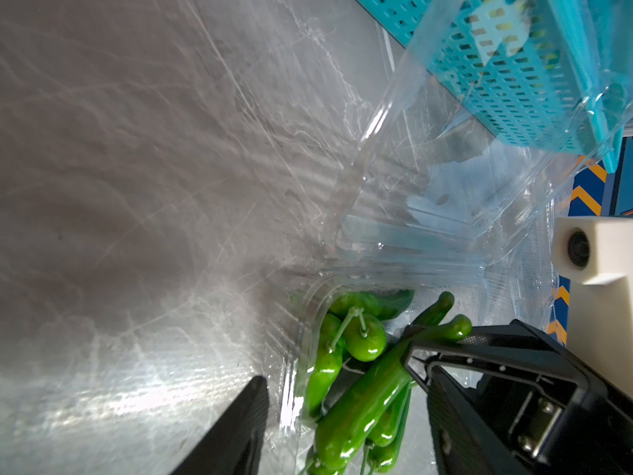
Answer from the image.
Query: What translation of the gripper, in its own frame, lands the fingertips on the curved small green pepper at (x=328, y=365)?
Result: left 1.3 cm; down 4.1 cm; forward 4.2 cm
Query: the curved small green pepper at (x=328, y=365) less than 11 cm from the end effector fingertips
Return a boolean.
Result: true
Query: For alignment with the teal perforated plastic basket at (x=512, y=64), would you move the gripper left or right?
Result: right
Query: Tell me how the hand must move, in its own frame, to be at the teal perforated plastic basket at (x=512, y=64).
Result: right 10.2 cm; up 10.2 cm; forward 13.5 cm
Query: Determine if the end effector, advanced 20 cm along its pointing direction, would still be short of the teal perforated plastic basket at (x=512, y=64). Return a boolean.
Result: false
